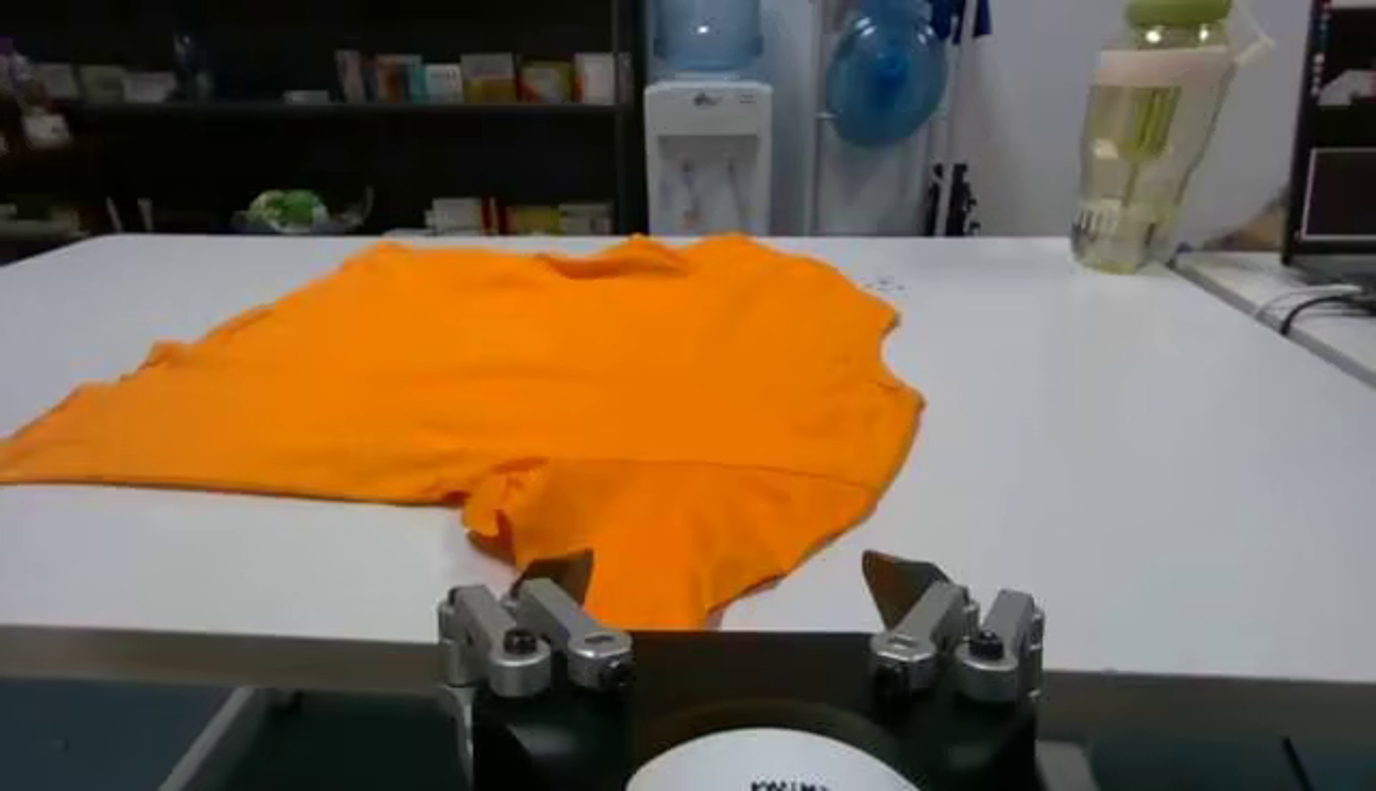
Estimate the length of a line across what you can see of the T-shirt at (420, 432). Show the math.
True size ≈ 54.2 cm
Opposite edges: (18, 432), (916, 432)
Size in pixels = 916 − 18 = 898 px
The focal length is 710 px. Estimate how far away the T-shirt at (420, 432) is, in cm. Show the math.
Depth = focal length × true size ÷ size in pixels = 710 × 54.2 ÷ 898 = 42.9 cm
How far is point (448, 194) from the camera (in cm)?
212.1
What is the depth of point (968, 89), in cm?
190.8
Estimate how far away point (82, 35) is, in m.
2.011
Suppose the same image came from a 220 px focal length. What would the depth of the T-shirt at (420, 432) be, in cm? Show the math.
Depth = focal length × true size ÷ size in pixels = 220 × 54.2 ÷ 898 = 13.3 cm
